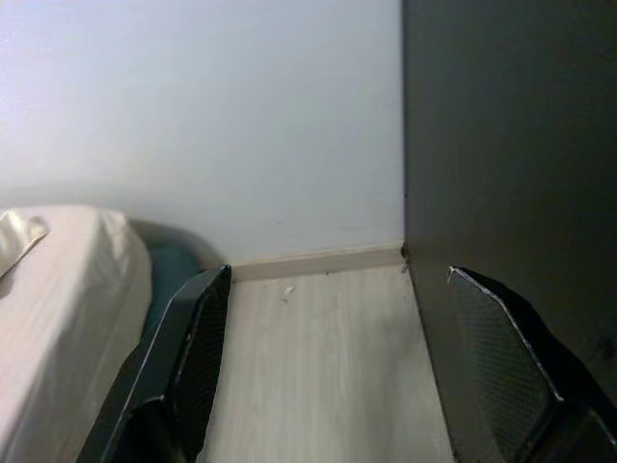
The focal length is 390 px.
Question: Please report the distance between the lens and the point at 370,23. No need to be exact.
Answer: Estimated at 52 cm.

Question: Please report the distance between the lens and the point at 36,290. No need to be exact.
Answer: Estimated at 57 cm.

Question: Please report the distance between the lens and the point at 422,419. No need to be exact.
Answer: Estimated at 72 cm.

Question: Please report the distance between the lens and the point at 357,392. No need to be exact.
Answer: Estimated at 77 cm.

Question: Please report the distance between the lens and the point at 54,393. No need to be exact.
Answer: Estimated at 51 cm.

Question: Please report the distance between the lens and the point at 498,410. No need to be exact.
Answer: Estimated at 8 cm.

